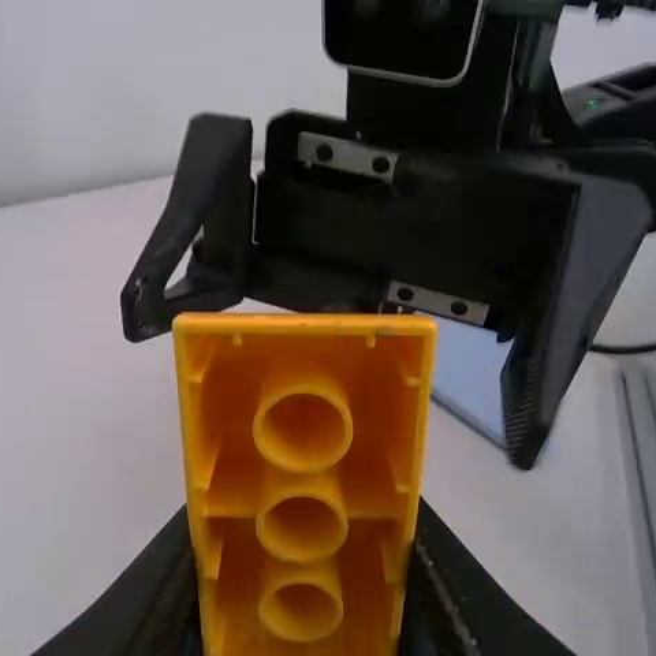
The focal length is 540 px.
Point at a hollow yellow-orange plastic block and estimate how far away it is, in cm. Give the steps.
Position in the image: (304, 406)
Opposite edges: (186, 485), (418, 485)
Size in pixels = 418 - 186 = 232 px
Real size ≈ 3.1 cm
Depth = focal length × real size / size in pixels = 540 × 3.1 / 232 = 7.2 cm
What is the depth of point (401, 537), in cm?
7.3
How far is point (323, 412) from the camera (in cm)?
7.4
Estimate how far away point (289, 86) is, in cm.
86.0
